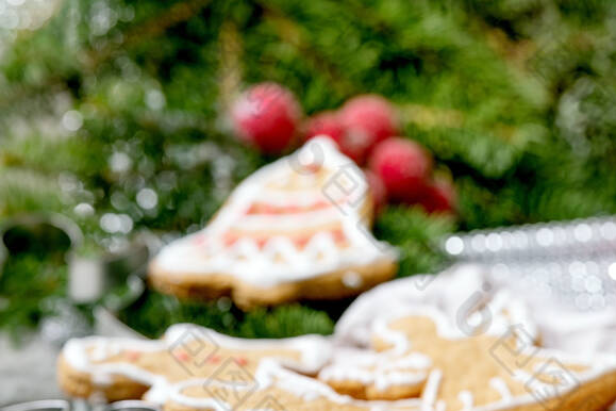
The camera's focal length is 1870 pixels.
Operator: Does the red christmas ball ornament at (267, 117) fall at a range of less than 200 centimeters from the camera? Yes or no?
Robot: Yes.
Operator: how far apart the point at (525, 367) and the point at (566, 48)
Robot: Roughly 39 centimeters.
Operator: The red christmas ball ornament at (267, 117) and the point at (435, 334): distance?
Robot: Roughly 22 centimeters.
